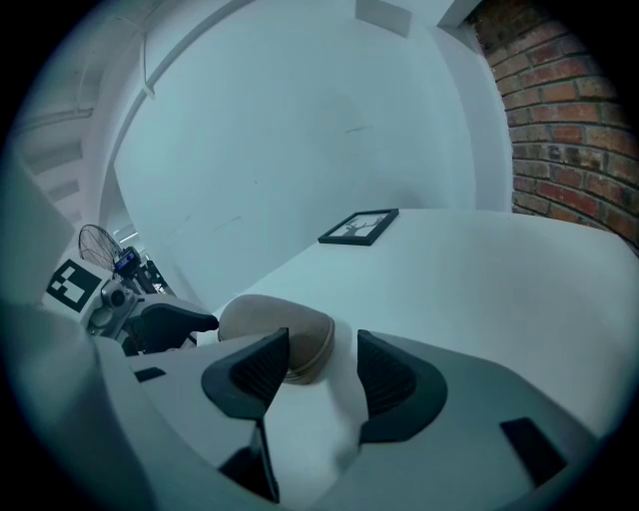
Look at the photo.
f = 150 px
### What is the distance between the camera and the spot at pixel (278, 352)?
9.0 centimeters.

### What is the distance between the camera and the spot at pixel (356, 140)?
49.0 centimeters.

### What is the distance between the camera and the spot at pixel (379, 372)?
7.2 centimeters.

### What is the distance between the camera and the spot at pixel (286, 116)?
47.3 centimeters.

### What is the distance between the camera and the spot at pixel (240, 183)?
62.7 centimeters.

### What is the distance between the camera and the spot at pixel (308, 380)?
11.3 centimeters.

